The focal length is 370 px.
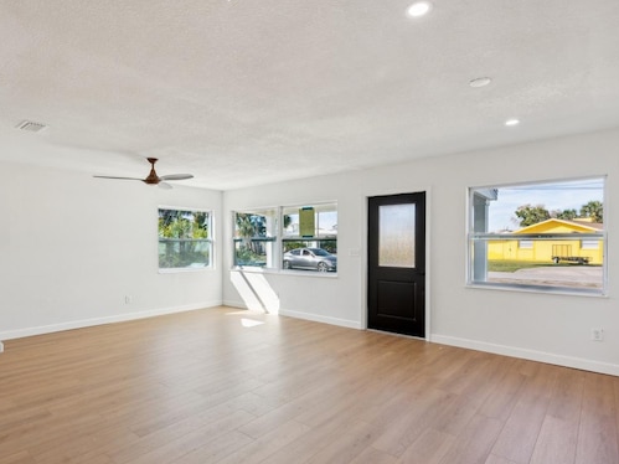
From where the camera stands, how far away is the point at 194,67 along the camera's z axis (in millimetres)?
2345

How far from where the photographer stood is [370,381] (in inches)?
142

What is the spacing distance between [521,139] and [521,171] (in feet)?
1.24

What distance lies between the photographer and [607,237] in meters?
3.99

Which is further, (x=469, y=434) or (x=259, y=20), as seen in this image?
(x=469, y=434)

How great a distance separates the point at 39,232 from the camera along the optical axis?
508 centimetres

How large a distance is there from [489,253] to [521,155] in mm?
1197

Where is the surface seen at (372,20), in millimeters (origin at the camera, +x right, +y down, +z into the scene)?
(314, -1076, 1923)

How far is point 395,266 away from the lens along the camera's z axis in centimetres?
550

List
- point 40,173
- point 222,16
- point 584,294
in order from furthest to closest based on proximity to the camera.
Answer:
1. point 40,173
2. point 584,294
3. point 222,16

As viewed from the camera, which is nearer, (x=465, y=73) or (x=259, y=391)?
(x=465, y=73)

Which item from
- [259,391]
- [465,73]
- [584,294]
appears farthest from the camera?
[584,294]

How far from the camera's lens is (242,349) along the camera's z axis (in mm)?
4526

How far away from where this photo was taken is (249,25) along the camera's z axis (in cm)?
192

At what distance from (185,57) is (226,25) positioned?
0.45 meters

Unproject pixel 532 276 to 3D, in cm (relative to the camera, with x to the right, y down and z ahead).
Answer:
(252, 50, 447)

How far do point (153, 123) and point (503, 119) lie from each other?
3.25m

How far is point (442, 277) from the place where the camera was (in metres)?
5.00

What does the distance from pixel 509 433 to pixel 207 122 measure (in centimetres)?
345

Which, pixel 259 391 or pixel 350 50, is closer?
pixel 350 50

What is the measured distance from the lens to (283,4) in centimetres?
176

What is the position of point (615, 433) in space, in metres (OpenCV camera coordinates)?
(2.12, 1.41, 2.79)

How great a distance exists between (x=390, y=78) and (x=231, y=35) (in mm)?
1162
